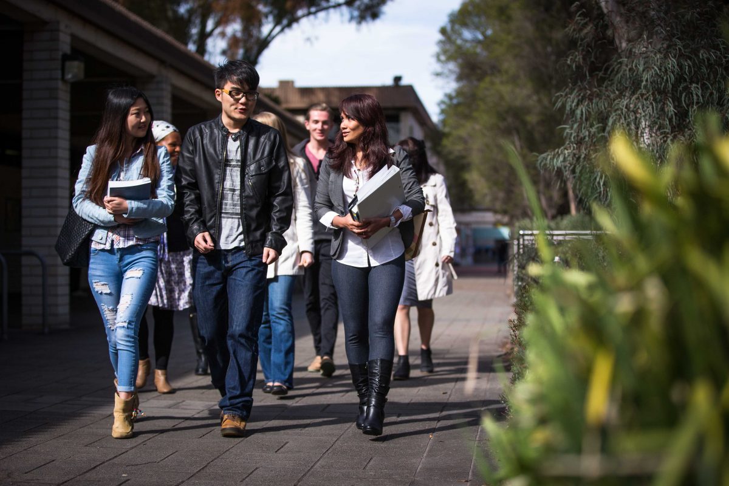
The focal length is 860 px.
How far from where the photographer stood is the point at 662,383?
1.42 meters

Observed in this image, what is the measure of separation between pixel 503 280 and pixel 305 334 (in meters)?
23.7

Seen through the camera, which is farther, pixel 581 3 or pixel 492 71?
pixel 492 71

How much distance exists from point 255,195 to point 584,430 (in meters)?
3.82

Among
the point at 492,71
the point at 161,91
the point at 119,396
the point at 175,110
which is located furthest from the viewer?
the point at 492,71

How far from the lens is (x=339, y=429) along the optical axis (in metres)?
5.16

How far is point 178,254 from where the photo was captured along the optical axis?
6.89 metres

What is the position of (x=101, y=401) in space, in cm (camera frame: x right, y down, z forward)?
(-184, 111, 604)

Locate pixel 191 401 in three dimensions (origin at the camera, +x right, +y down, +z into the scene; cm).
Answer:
(-123, 112, 611)

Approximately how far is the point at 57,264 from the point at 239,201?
7.06 m

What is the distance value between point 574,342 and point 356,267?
3573 mm

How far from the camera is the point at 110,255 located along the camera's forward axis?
16.2ft

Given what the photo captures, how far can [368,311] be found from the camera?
5.14 m

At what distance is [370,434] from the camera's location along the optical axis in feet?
15.8

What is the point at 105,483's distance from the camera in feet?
12.7

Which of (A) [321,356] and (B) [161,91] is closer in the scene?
(A) [321,356]

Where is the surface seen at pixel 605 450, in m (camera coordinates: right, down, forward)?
(0.41, 0.35, 1.45)

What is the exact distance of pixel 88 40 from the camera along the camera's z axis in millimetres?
11922

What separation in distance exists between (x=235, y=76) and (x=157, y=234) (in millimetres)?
1038

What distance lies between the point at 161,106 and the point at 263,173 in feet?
31.8

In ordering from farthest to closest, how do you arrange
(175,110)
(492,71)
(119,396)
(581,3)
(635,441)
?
(492,71), (175,110), (581,3), (119,396), (635,441)

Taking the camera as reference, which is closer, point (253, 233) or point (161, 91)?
point (253, 233)

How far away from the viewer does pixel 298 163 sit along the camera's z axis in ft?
21.7
